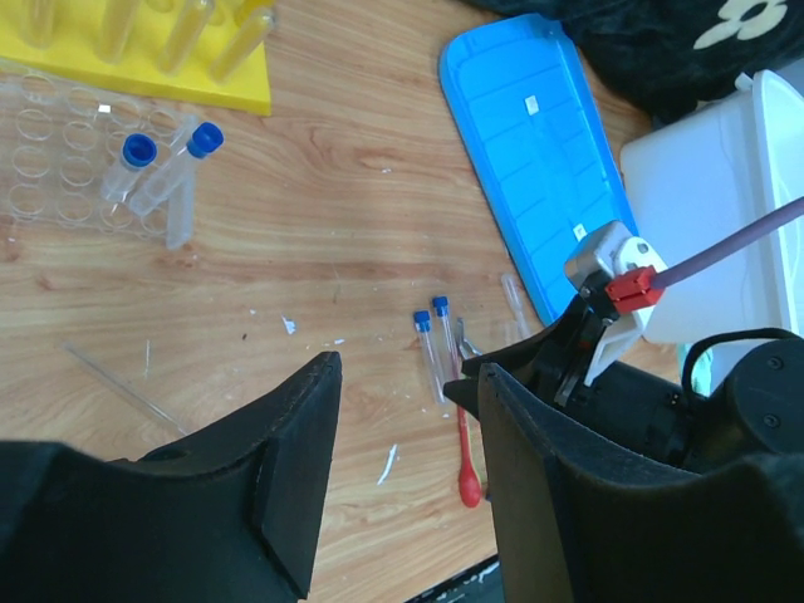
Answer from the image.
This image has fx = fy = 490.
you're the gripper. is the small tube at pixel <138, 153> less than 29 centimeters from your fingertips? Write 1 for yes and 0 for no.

1

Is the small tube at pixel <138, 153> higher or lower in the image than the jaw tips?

higher

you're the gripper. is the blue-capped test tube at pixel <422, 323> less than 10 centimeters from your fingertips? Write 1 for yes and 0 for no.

0

